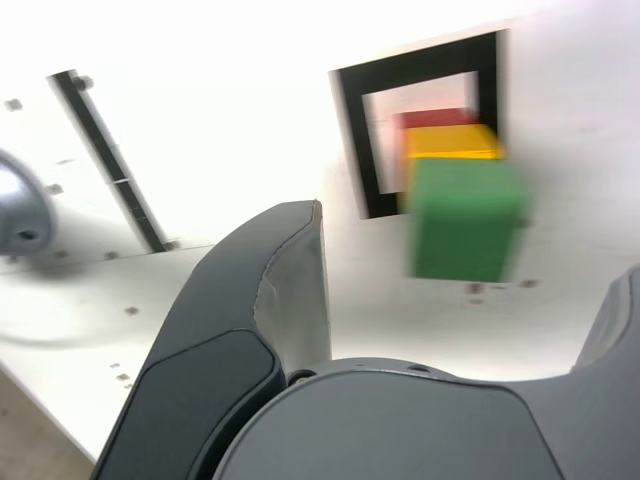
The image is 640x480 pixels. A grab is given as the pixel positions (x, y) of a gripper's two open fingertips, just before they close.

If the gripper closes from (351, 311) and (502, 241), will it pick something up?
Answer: No

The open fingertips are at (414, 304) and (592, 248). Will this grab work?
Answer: No

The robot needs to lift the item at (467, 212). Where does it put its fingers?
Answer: [[383, 202], [526, 207]]

